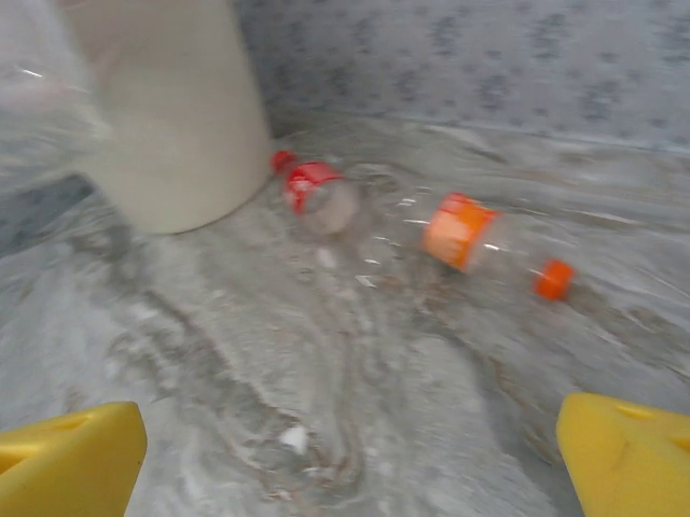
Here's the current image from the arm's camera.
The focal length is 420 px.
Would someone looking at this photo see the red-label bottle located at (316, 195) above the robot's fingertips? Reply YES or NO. YES.
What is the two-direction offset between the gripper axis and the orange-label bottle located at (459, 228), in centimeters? It's 9.1 cm right and 5.0 cm down in the gripper's frame.
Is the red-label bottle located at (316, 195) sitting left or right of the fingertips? Hmm, left.
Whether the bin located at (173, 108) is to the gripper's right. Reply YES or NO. NO
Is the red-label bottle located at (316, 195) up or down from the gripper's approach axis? For pointing at the red-label bottle located at (316, 195), the required vertical shift in the gripper's own frame is down.
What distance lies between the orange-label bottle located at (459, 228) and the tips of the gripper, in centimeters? Around 26.7 cm, I'd say.
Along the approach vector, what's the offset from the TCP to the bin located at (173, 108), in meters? I'd say 0.361 m.
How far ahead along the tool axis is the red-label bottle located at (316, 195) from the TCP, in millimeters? 317 mm ahead.
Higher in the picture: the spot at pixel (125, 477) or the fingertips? In the picture, the fingertips appear higher than the spot at pixel (125, 477).
